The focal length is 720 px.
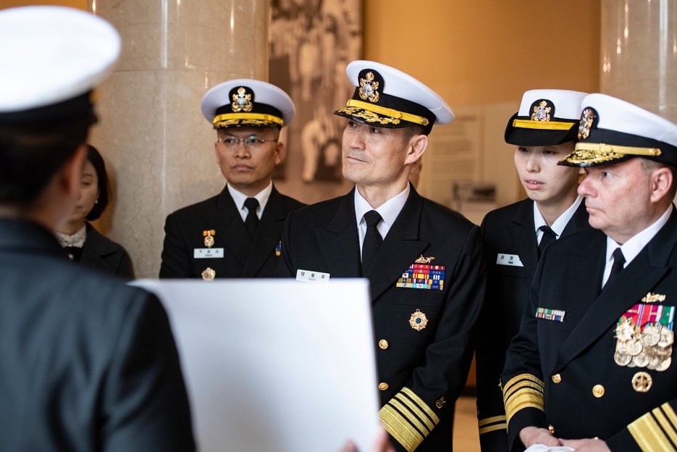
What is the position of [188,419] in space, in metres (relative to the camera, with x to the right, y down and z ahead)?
(-0.22, 0.28, 1.03)

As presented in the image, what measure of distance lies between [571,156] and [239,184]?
1743mm

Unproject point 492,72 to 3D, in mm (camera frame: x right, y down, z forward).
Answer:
(1435, -1432, 6690)

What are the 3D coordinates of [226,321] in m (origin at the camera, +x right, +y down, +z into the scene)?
(-0.18, 0.16, 1.19)

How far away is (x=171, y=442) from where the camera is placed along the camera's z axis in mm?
997

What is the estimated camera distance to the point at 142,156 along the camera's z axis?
146 inches

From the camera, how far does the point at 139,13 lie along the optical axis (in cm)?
366

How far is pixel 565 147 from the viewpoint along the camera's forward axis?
2.91m

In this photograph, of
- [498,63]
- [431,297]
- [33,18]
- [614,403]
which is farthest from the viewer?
[498,63]

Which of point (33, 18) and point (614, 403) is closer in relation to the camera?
point (33, 18)

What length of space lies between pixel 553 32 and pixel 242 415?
19.6 feet

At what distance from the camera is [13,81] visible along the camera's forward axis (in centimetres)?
97

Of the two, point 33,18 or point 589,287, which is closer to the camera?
point 33,18

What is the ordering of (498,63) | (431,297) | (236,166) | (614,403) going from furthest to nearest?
(498,63), (236,166), (431,297), (614,403)

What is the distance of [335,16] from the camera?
7110 millimetres

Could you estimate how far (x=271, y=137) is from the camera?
3.63 meters

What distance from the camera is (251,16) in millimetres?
3876

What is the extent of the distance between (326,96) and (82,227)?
4.10 m

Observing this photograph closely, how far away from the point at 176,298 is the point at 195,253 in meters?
2.28

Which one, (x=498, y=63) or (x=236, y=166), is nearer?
(x=236, y=166)

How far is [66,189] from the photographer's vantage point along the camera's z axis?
1.06m

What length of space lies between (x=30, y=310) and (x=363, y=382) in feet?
1.68

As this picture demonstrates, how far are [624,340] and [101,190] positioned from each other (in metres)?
2.59
